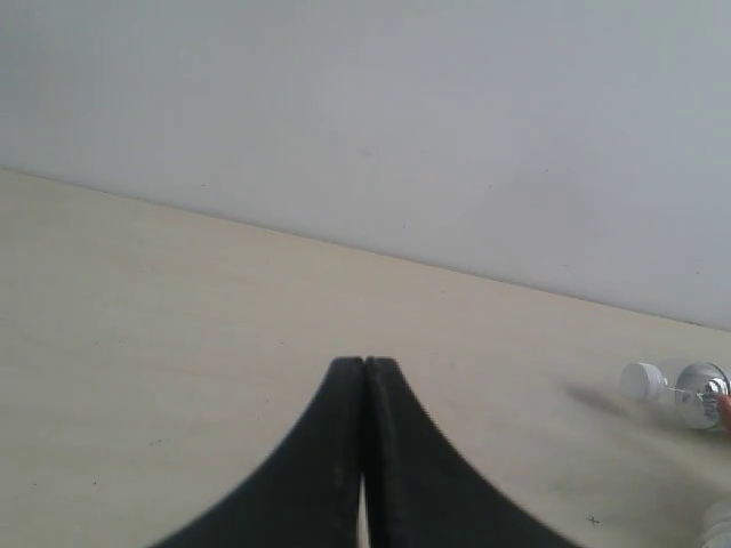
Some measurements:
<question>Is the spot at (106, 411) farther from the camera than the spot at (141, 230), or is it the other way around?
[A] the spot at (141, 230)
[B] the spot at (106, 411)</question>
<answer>[A]</answer>
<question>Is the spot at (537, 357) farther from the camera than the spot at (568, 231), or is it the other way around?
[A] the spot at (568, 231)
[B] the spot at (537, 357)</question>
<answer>[A]</answer>
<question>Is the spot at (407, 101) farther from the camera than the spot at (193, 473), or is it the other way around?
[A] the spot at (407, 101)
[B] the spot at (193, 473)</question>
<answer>[A]</answer>
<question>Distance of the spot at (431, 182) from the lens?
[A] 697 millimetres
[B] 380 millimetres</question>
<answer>[A]</answer>
